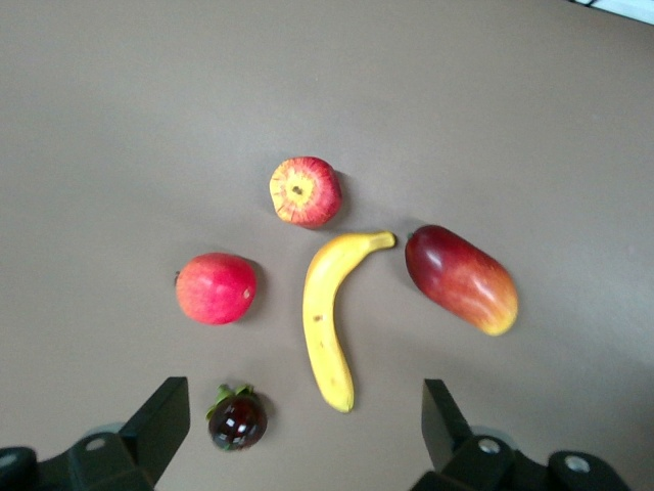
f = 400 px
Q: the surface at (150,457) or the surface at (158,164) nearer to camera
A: The surface at (150,457).
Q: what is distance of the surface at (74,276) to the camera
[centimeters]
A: ~49.3 centimetres.
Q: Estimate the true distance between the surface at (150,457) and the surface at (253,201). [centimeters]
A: ~34.4 centimetres.
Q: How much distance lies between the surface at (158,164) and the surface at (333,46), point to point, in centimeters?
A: ~23.8 centimetres.
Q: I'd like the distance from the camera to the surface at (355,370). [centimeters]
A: ~42.8 centimetres.
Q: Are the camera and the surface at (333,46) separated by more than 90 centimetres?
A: No.
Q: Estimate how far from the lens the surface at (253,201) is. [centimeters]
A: ~44.1 centimetres.
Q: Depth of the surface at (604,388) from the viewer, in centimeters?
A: ~37.9 centimetres.
